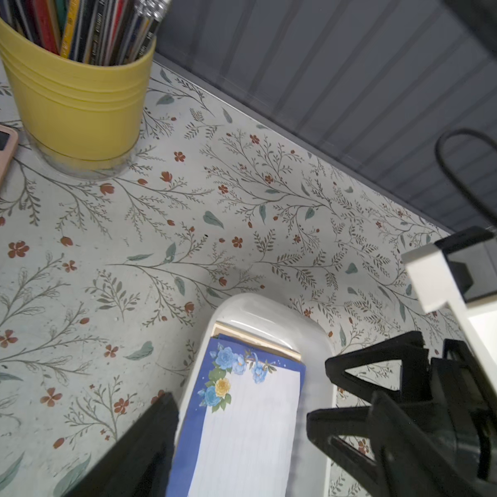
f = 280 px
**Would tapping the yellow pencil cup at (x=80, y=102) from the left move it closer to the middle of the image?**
yes

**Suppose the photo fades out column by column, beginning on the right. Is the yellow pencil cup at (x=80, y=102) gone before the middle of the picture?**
no

